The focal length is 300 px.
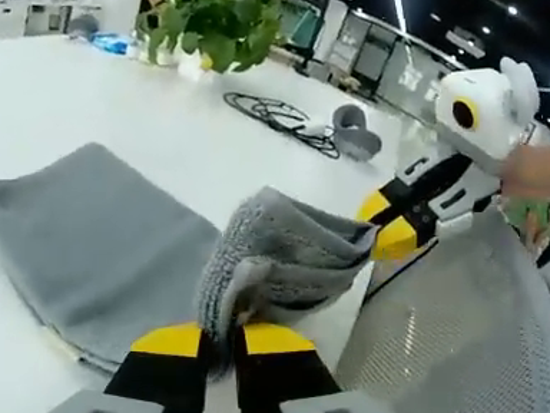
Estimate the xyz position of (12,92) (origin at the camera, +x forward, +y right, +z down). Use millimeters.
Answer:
(364, -466, -200)

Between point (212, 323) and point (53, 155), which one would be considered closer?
point (212, 323)

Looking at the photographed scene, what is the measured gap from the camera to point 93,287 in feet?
0.634

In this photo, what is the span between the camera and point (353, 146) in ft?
2.265

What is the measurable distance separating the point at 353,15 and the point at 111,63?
19.775 ft

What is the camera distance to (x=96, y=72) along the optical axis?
568mm

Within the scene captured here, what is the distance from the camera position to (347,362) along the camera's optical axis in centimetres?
24.8

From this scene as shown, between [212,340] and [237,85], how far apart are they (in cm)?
87.5

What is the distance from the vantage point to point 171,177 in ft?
1.200

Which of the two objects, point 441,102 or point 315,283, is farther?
point 441,102

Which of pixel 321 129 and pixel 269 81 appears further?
pixel 269 81

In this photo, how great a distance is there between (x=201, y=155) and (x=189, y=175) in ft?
0.218

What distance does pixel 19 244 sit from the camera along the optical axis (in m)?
0.184

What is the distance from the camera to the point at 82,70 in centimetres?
55.2

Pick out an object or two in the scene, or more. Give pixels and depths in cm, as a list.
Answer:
- towel (95, 244): 22.3 cm

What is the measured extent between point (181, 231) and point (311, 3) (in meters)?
2.027

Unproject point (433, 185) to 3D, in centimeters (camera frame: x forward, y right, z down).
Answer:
(23.9, 13.9, -1.6)

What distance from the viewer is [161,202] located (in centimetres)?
29.3
